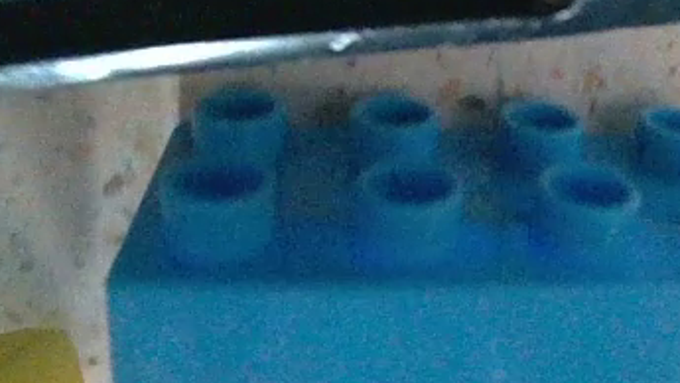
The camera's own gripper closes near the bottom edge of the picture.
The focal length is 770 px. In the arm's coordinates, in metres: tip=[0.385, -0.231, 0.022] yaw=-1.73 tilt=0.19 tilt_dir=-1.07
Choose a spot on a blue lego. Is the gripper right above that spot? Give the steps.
Blue lego: pixel (393, 305)
Where the gripper would land: (436, 378)
Offset right in the image ≈ -0.007 m
Offset up in the image ≈ 0.027 m
Image right, in the arm's axes = (cos(yaw), sin(yaw)) = (cos(-1.73), sin(-1.73)) = (-0.159, -0.987)
Image up, in the arm's axes = (-sin(yaw), cos(yaw)) = (0.987, -0.159)
Move = offset right · image right + offset up · image up = -0.007 · (-0.159, -0.987) + 0.027 · (0.987, -0.159) = (0.028, 0.003) m
New position = tip + move = (0.385, -0.231) + (0.028, 0.003) = (0.413, -0.228) m
Length of the move = √(0.028² + 0.003²) = 0.028 m
Lined up (within 0.02 m)? 0.028 ≥ 0.02, so no
